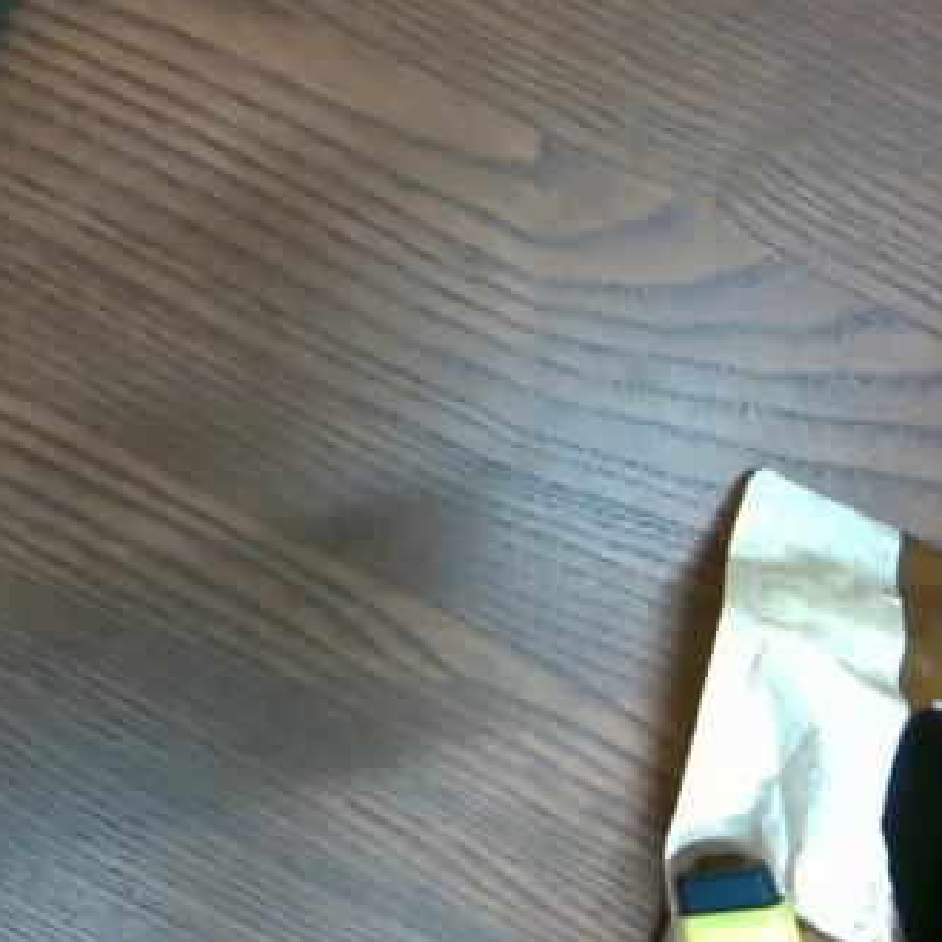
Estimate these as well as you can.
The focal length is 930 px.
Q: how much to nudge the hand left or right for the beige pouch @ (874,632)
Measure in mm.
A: right 128 mm
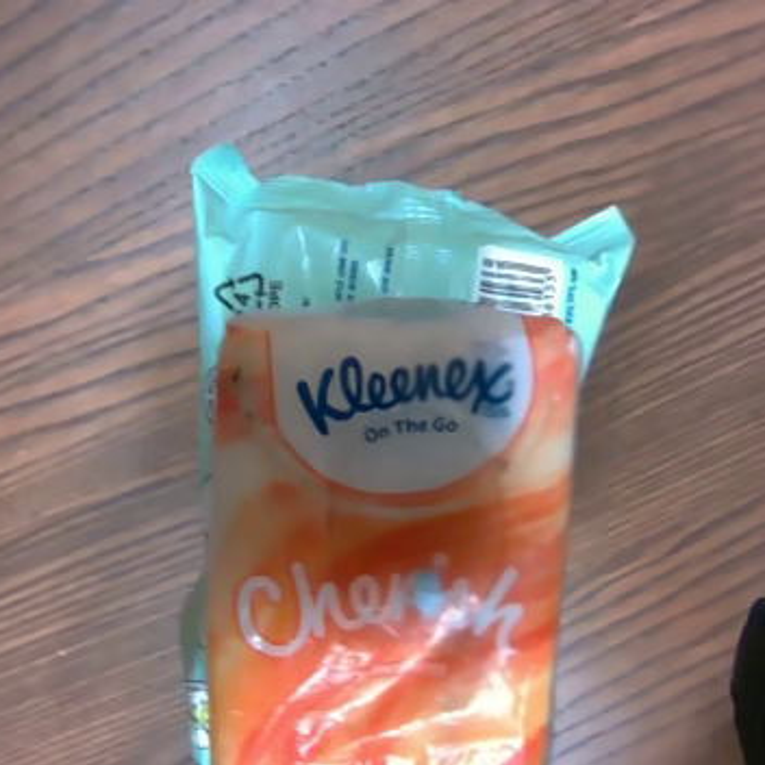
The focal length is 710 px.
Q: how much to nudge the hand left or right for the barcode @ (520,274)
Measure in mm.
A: right 34 mm
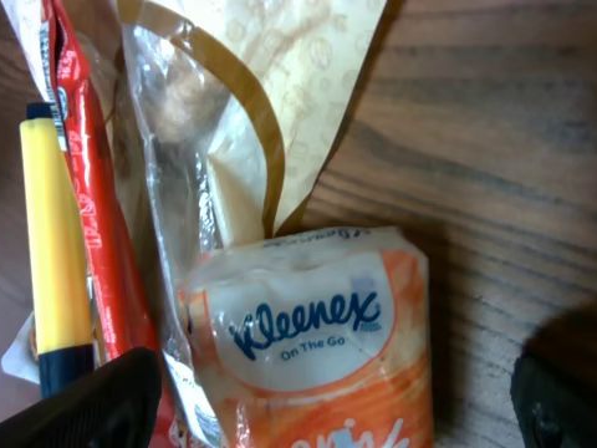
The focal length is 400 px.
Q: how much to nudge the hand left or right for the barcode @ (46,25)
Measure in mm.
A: left 71 mm
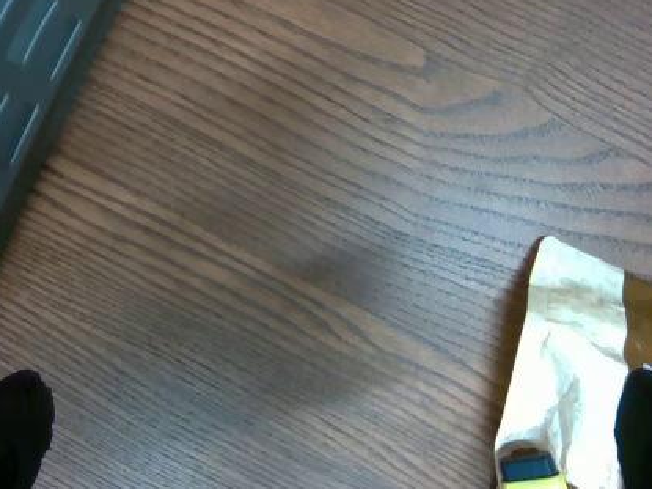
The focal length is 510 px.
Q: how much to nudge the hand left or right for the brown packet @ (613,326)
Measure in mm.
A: right 128 mm
